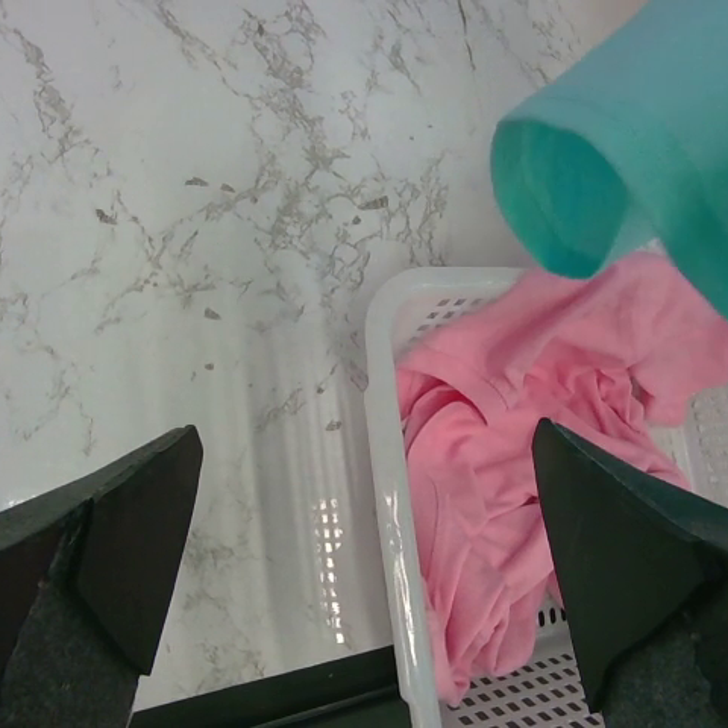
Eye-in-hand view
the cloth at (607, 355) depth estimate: 377mm
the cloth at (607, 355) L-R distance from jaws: right 153mm
